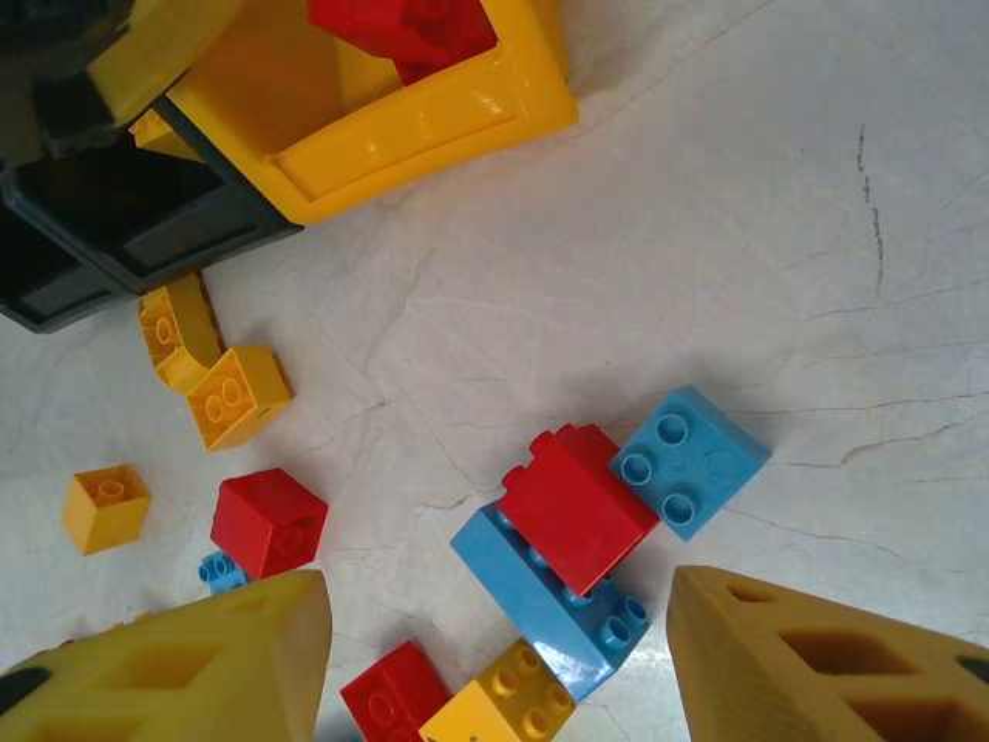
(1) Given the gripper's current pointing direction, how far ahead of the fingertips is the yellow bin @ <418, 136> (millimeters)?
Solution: 141
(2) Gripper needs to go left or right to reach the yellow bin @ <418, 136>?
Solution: left
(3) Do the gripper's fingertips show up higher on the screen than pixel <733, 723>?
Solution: yes
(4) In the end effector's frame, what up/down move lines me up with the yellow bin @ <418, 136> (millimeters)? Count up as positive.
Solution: 55
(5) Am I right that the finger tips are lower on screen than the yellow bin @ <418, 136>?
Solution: yes
